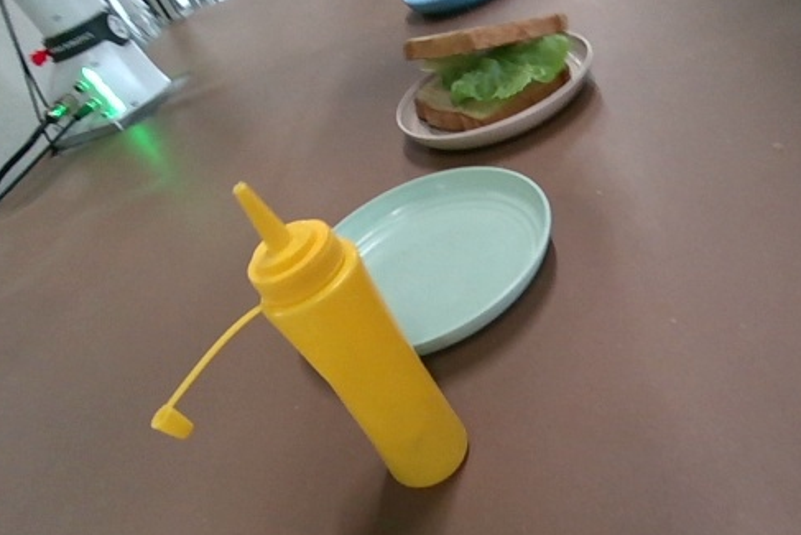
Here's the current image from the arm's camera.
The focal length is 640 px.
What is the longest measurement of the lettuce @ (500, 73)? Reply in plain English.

close to 0.118 m

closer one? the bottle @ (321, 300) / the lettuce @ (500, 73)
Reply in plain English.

The bottle is closer.

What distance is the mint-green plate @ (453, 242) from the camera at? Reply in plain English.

It's about 0.479 m away.

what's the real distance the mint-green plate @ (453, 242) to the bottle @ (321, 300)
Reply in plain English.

I get 0.240 m.

